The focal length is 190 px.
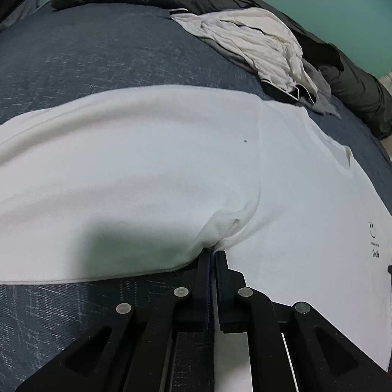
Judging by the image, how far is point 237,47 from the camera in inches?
11.05

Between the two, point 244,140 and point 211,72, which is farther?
point 211,72

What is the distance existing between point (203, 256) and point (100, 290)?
0.227 feet

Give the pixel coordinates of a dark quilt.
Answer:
[360, 93]

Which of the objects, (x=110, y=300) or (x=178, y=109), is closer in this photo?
(x=110, y=300)

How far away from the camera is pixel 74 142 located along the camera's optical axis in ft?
0.364

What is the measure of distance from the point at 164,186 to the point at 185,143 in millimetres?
43

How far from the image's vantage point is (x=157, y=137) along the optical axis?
0.136 meters

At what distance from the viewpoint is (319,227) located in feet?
0.559

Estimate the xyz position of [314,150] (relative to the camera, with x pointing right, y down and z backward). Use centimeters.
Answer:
(18.0, -7.4, -23.9)

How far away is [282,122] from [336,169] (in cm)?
14.0

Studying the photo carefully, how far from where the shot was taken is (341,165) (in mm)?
274

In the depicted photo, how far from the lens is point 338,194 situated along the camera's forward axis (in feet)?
0.722

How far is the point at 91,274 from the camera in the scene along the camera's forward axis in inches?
3.53

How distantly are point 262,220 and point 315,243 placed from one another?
0.073 m

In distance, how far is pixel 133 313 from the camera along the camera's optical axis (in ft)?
0.210

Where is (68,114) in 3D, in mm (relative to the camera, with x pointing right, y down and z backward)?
(-101, -65, -112)

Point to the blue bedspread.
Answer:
(89, 54)

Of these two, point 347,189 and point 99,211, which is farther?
point 347,189
